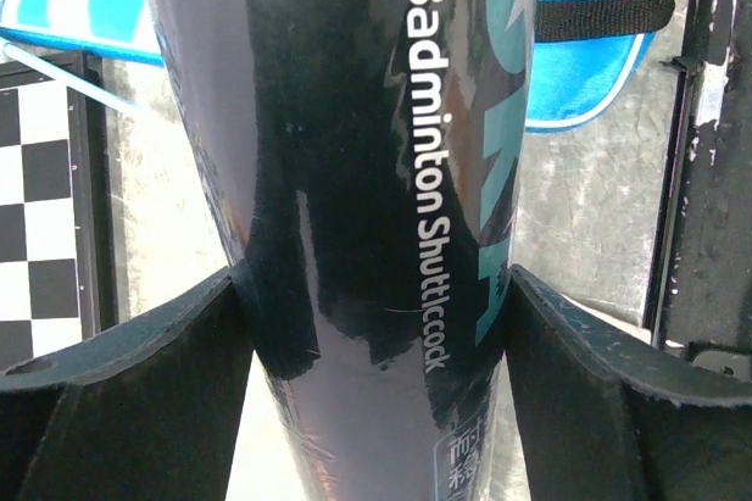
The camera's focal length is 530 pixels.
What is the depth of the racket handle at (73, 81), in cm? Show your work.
Actual span ≈ 9.2 cm
Opposite edges: (2, 46), (142, 116)
Span in the image = √((142 - 2)² + (116 - 46)²) = 157 px
Depth = focal length × actual span / span in the image = 530 × 9.2 / 157 = 31.1 cm
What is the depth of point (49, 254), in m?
0.314
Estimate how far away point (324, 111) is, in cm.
7.6
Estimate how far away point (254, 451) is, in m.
0.305
